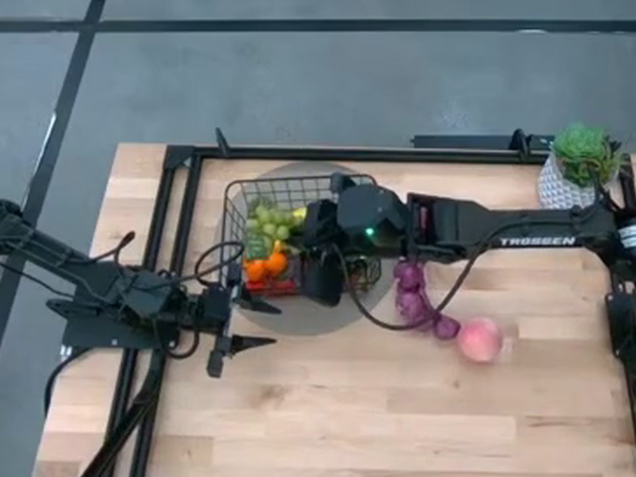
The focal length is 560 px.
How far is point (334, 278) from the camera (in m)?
0.759
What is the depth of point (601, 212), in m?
0.676
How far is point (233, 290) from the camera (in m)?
0.914
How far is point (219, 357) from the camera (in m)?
0.846
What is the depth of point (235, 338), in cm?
86.5
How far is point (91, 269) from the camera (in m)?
0.856
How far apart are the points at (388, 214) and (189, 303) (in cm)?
39.6
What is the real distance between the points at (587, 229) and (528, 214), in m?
0.072
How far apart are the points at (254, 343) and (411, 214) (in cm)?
36.4
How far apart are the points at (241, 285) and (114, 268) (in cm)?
19.4
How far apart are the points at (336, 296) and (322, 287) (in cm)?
3.5
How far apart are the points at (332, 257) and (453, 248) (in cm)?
17.8
